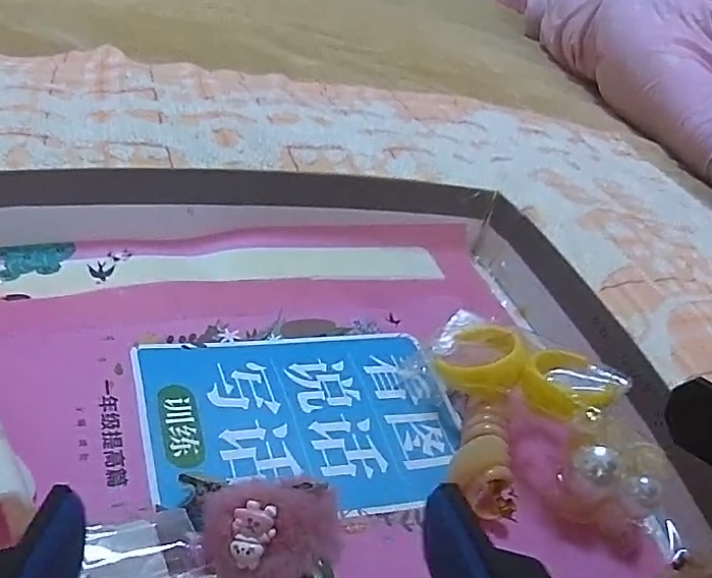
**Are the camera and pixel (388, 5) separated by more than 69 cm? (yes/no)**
yes

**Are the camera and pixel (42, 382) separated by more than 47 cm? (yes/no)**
no

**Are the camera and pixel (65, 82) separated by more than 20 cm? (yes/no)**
yes

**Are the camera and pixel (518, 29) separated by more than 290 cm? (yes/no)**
no

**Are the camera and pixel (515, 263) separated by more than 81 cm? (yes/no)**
no

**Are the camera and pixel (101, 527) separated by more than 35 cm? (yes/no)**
no

